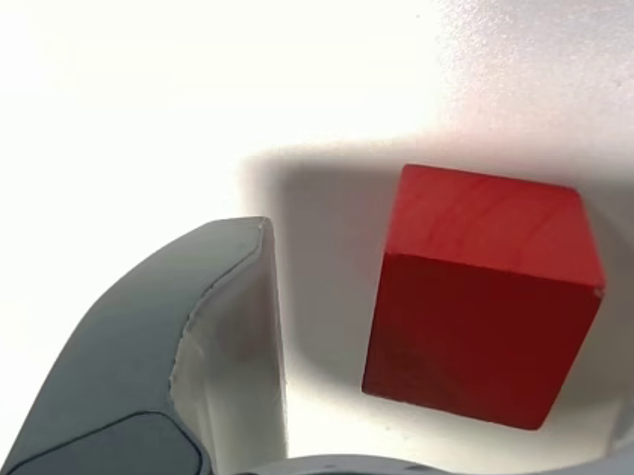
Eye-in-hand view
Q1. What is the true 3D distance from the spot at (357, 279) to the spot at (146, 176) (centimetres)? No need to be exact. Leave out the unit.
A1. 7

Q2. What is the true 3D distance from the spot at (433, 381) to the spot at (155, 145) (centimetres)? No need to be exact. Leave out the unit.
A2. 9

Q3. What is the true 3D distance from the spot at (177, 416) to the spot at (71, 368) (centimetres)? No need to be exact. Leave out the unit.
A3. 2

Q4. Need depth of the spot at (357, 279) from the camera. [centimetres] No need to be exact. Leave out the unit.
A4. 17

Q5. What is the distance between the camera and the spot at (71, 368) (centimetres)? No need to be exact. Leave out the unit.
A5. 8

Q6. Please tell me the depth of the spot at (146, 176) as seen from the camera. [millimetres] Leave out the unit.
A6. 164

